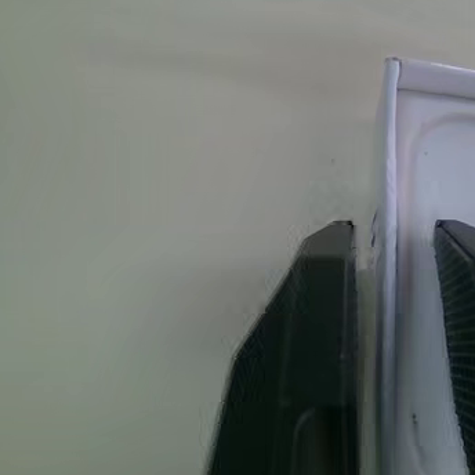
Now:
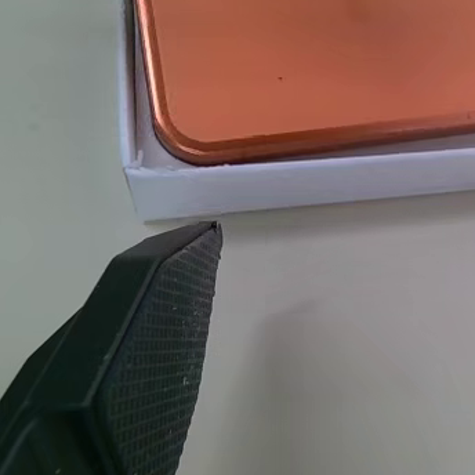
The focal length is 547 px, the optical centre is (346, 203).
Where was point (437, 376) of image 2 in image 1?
out of view
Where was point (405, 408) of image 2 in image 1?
out of view
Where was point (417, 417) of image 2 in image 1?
out of view
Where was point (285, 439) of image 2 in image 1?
out of view
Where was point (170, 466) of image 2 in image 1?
on the gripper
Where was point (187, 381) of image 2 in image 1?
on the gripper
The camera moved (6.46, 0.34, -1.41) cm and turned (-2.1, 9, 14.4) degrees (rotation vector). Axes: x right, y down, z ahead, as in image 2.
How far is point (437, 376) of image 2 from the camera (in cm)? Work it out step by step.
Match in image 1: out of view, so can't triangulate
Depth by eye: about 12.4 cm
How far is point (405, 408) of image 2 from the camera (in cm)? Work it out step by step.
Match in image 1: out of view, so can't triangulate
Depth by eye: about 11.9 cm
